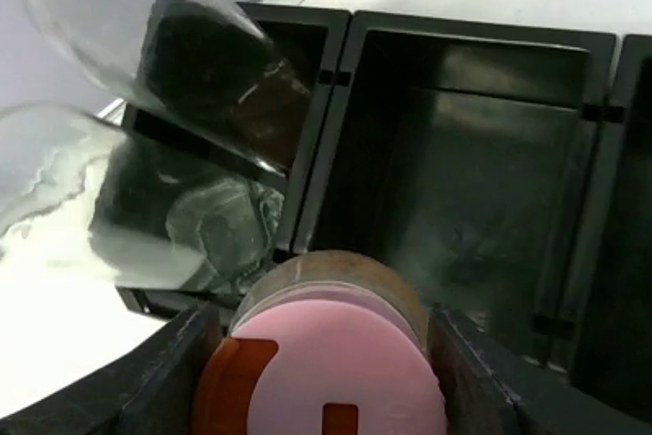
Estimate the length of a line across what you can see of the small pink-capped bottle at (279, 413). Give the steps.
Physical span ~ 4.4 cm
Edge pixels: (191, 432), (436, 382)
Span in pixels = sqrt((436 - 191)**2 + (432 - 382)**2) = 250 px
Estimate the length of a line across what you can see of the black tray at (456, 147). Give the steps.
Physical span ~ 11.8 cm
Edge pixels: (323, 139), (581, 198)
Span in pixels = sqrt((581 - 323)**2 + (198 - 139)**2) = 265 px
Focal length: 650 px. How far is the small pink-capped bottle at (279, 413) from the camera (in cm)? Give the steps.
Distance = focal length * physical span / span in pixels = 650 * 4.4 / 250 = 11.4 cm
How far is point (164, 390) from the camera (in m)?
0.100
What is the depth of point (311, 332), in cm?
11.1
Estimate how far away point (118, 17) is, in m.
0.214
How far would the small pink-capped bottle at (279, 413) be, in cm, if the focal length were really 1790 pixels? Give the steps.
Distance = focal length * physical span / span in pixels = 1790 * 4.4 / 250 = 31.5 cm
